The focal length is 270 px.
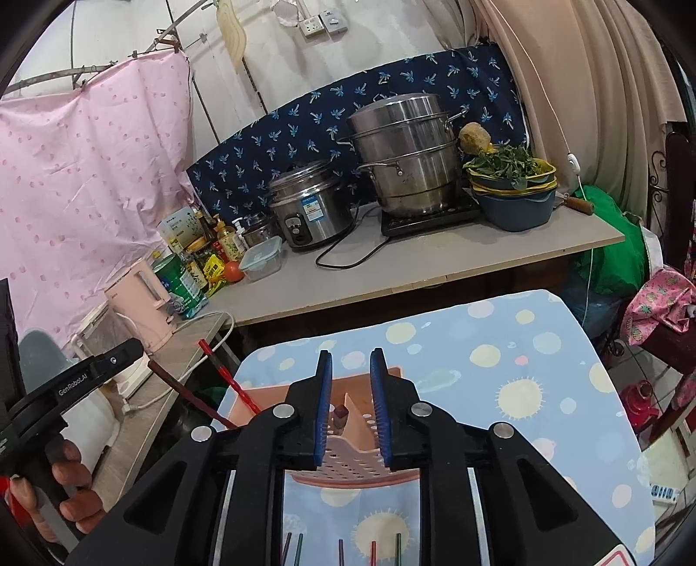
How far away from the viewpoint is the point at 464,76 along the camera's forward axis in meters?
0.669

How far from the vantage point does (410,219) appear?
2.284 feet

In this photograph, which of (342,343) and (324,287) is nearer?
(342,343)

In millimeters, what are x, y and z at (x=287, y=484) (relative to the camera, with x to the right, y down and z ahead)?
(-86, 265, 296)

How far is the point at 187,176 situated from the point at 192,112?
339mm

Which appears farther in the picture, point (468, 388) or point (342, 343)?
point (342, 343)

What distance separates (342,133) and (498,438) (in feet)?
3.438

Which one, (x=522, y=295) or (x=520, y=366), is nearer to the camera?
(x=520, y=366)

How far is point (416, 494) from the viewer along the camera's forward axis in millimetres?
235

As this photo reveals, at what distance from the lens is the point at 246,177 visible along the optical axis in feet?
3.426

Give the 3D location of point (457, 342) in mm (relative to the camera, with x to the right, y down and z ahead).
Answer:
(173, 81, 406)

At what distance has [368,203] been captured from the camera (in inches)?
42.73

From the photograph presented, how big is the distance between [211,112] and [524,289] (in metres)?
1.451

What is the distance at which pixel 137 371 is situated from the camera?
1.715 ft

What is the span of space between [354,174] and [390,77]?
42.4 cm

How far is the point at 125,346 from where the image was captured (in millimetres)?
161

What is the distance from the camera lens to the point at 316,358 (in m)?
0.504
